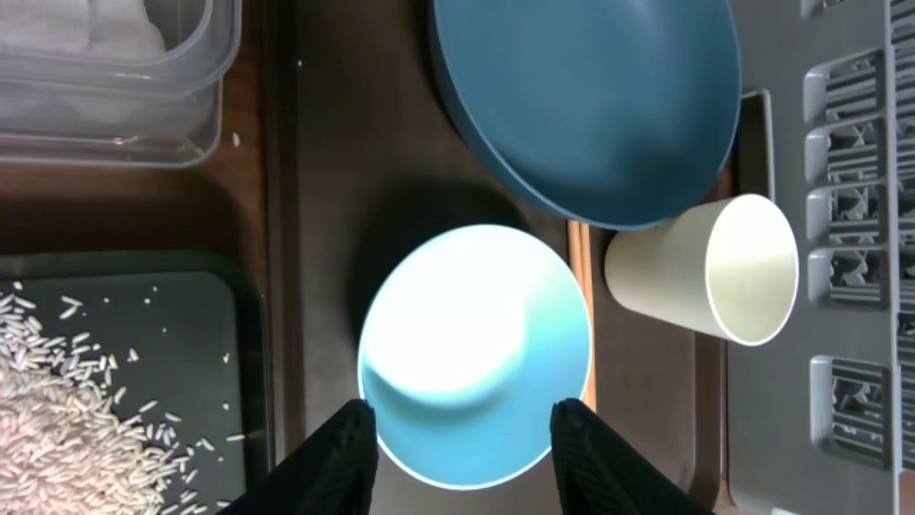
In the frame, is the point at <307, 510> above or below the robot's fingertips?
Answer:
below
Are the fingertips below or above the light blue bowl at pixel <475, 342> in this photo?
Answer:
below
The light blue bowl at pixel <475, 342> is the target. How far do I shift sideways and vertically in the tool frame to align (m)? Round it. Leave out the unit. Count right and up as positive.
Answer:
[0.01, -0.08]
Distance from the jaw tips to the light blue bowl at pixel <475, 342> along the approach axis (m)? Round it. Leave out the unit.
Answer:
0.14
